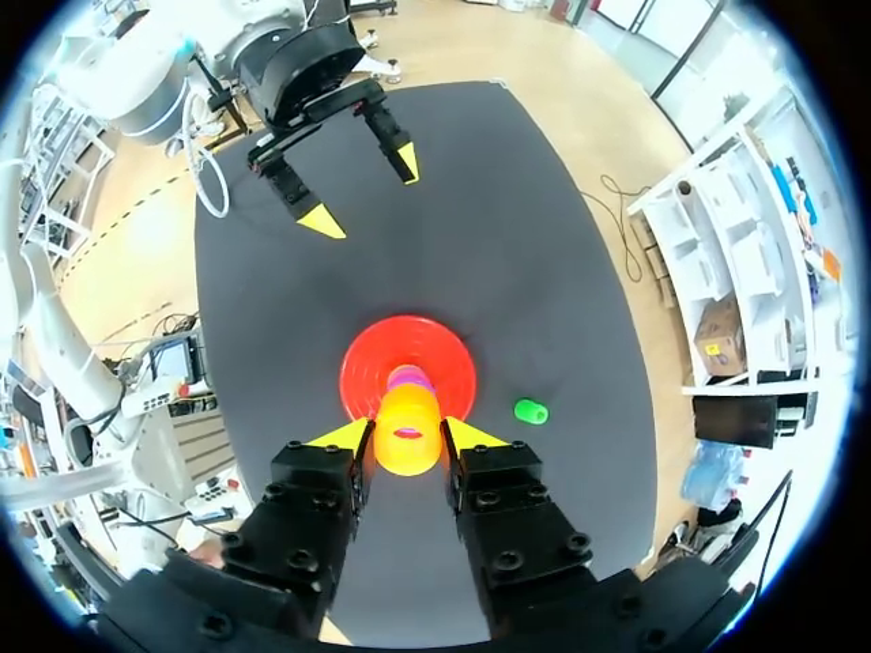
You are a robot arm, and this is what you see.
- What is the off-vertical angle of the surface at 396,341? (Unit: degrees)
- About 86°.
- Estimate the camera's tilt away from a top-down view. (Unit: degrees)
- About 9°.
